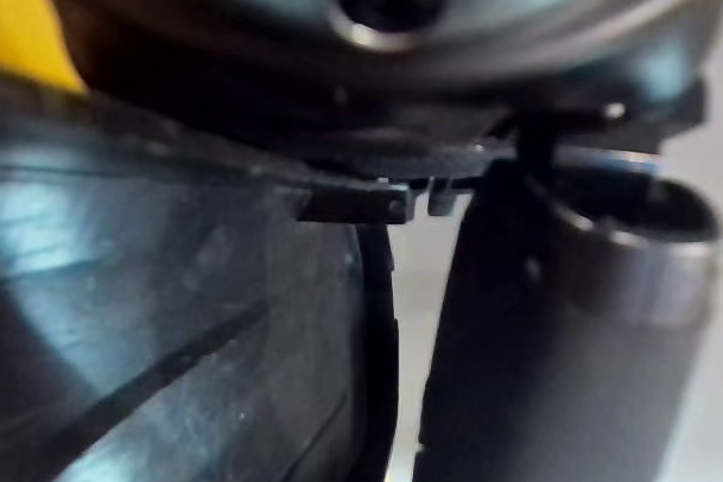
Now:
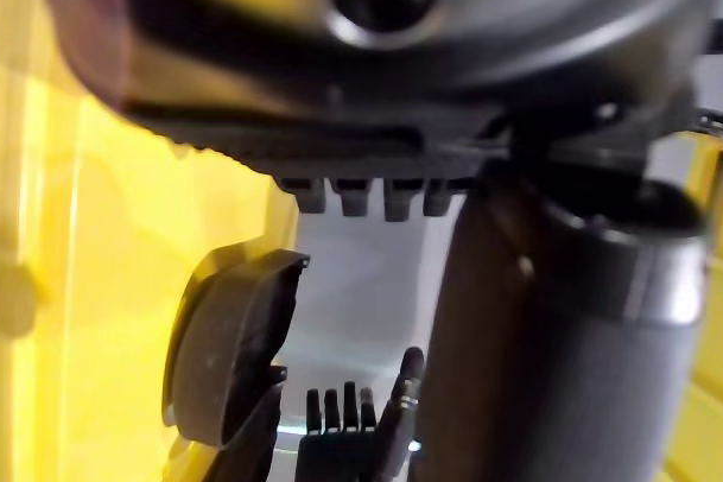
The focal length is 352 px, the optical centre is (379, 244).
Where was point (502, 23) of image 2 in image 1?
moved
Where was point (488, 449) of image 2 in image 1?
on the gripper
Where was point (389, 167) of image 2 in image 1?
on the gripper
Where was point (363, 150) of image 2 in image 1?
on the gripper
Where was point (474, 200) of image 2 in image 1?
on the gripper
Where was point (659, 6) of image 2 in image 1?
moved
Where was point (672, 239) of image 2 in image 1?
on the gripper
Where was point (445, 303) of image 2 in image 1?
on the gripper
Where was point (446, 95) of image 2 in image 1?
on the gripper
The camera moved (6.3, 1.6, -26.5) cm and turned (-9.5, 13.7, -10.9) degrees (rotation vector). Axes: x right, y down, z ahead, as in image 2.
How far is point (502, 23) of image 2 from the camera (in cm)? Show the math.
Same point in image 1: it moved, so can't triangulate
Depth by eye ≈ 4.2 cm
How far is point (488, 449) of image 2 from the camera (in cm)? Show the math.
Same point in image 1: it moves with the camera, so can't triangulate
Depth by eye ≈ 5.7 cm
